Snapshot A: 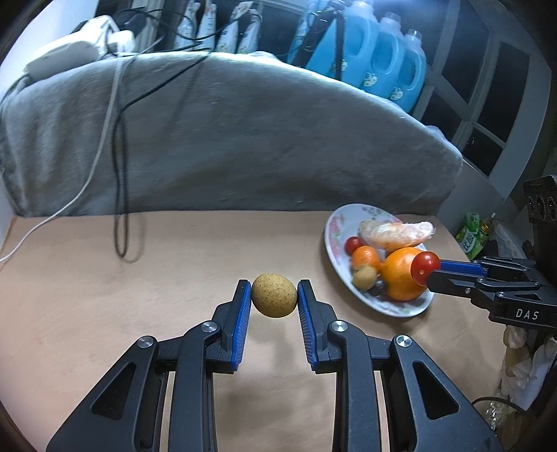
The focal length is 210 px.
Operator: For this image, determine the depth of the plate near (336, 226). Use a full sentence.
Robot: The distance from the camera to the plate near (336, 226) is 0.265 meters.
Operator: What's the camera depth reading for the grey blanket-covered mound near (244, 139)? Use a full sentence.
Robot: The camera sees the grey blanket-covered mound near (244, 139) at a depth of 0.208 meters.
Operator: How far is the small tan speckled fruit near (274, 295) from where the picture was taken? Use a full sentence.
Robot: The distance from the camera to the small tan speckled fruit near (274, 295) is 0.110 meters.
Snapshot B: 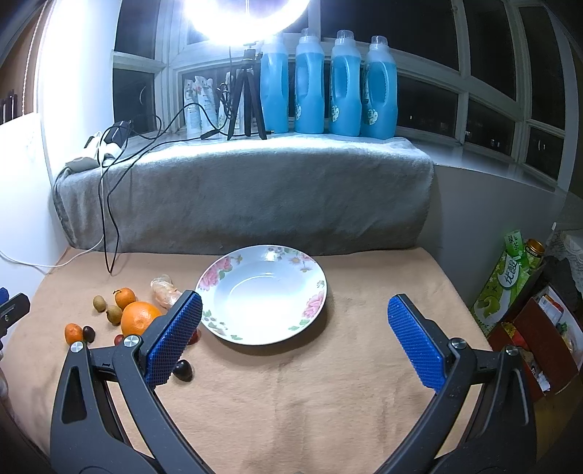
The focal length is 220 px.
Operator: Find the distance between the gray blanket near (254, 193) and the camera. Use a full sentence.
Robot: Relative to the camera, the gray blanket near (254, 193) sits at a depth of 0.334 meters.
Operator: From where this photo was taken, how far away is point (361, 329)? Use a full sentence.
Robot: The estimated depth of point (361, 329) from the camera is 0.254 meters.
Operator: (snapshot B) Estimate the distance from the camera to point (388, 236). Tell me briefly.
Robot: Measured from the camera, point (388, 236) is 0.372 meters away.
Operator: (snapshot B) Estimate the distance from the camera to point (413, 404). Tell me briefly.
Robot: The depth of point (413, 404) is 0.156 meters.
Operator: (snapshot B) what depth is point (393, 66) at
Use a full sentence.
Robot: As far as I can tell, point (393, 66) is 0.416 meters from the camera.
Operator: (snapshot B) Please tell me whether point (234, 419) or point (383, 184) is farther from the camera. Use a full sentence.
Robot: Of point (234, 419) and point (383, 184), the one with the larger depth is point (383, 184).
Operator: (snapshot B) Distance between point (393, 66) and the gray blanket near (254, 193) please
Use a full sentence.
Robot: The actual distance between point (393, 66) and the gray blanket near (254, 193) is close to 0.483 meters.
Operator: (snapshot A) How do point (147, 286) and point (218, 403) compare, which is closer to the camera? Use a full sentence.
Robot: Of point (147, 286) and point (218, 403), the lower depth value goes to point (218, 403).
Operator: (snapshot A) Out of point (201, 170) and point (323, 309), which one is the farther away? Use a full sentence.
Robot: In terms of distance to the camera, between point (201, 170) and point (323, 309) the larger belongs to point (201, 170).
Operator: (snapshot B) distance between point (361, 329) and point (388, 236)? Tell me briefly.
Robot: The Euclidean distance from point (361, 329) to point (388, 236) measures 0.183 meters.
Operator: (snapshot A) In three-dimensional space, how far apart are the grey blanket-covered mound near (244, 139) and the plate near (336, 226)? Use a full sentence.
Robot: Taking depth into account, the grey blanket-covered mound near (244, 139) and the plate near (336, 226) are 0.154 meters apart.
